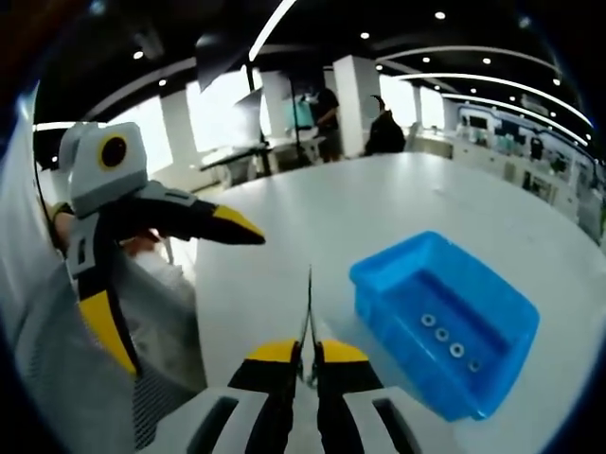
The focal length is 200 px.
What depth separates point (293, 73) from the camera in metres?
1.263

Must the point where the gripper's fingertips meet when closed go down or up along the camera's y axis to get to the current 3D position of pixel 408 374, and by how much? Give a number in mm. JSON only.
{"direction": "down", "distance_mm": 47}

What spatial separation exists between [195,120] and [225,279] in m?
3.829

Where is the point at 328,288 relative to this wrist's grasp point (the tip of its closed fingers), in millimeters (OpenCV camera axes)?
(22, -9, 100)

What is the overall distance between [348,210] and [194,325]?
0.329 metres

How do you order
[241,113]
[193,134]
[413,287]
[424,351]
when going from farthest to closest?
[193,134] > [241,113] > [413,287] > [424,351]

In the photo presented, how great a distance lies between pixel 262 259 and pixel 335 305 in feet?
0.428

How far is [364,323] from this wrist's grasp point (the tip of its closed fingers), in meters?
0.077

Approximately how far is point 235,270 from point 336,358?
22.2 cm

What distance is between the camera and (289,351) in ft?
0.278

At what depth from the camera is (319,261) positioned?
0.267 m

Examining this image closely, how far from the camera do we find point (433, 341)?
0.141 meters

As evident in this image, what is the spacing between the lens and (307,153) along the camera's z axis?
2125 millimetres

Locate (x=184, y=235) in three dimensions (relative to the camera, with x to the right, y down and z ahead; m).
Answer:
(-0.106, -0.005, 0.153)

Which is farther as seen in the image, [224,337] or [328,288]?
[328,288]

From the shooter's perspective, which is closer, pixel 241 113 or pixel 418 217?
pixel 418 217

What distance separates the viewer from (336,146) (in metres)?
2.315

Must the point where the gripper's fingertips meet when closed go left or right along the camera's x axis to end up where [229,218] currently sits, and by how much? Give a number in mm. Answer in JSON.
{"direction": "left", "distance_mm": 65}

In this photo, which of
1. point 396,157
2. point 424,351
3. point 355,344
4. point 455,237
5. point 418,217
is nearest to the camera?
point 424,351

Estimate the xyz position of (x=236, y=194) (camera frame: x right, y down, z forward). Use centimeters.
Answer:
(-21.0, -14.5, 57.3)

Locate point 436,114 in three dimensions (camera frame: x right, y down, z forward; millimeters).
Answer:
(3456, -3340, 3616)

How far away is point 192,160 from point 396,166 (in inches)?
142.47

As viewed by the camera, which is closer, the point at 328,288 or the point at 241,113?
the point at 328,288

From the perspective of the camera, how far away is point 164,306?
0.176 meters

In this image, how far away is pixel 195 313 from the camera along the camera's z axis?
21.1 centimetres

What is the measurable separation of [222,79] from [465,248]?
13.472ft

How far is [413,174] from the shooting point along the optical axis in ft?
1.857
